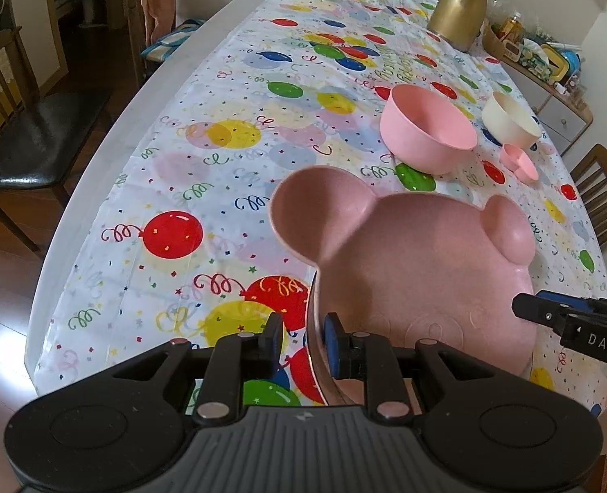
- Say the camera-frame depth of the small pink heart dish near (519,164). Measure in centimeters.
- Approximately 40.7cm
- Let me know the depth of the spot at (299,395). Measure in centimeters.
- Approximately 19.3cm
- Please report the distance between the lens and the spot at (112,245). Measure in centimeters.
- Approximately 21.6cm
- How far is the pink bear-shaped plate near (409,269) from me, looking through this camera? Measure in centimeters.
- Approximately 21.6cm
